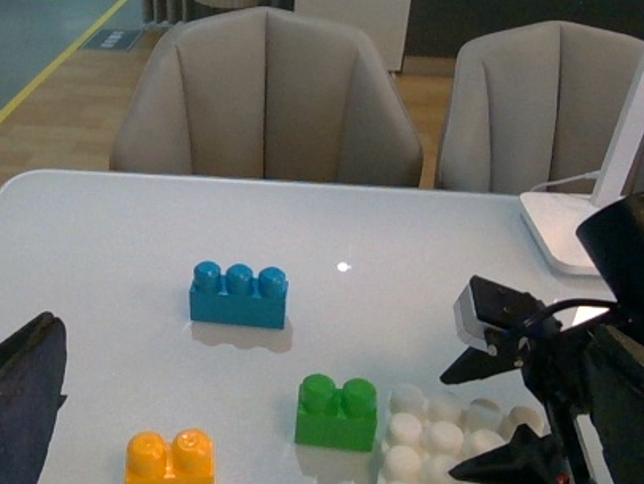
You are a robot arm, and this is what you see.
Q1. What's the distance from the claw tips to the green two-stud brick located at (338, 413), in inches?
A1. 16.2 inches.

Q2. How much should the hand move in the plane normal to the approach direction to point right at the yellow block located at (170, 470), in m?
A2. Go 0.073 metres left and 0.308 metres down.

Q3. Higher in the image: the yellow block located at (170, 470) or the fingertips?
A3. The fingertips are higher in the image.

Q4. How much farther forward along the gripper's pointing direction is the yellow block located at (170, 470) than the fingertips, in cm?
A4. Close to 21.0 centimetres.

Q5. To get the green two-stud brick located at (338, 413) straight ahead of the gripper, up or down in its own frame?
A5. Shift down.

